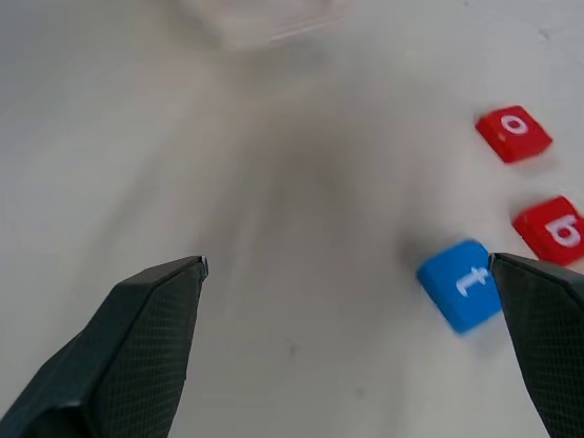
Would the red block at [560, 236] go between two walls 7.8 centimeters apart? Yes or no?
yes

